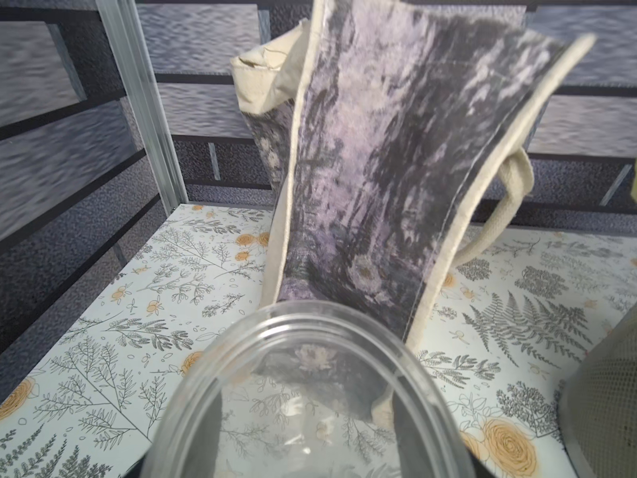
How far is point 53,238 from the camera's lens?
320mm

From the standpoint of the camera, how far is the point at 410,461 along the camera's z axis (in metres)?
0.074

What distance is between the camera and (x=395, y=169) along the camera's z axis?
0.175m

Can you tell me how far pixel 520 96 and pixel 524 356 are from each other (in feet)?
0.942

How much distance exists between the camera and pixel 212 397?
0.057 metres

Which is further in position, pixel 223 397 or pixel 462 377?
pixel 462 377

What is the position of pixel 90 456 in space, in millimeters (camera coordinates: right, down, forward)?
(-193, 172, 216)

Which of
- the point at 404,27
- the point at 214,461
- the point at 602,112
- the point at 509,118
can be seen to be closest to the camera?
the point at 214,461

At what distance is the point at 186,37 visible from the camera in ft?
1.280

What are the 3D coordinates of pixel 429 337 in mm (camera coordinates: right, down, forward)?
(128, 106, 320)

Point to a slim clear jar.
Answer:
(306, 332)

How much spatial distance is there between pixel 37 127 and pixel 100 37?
16.2 centimetres

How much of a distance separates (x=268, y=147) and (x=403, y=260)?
26.9cm

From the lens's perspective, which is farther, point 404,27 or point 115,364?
point 115,364

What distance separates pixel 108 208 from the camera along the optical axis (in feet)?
1.306

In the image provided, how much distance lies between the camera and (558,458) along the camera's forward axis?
239 mm

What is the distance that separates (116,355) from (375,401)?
0.325m

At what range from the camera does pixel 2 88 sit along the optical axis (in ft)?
0.853
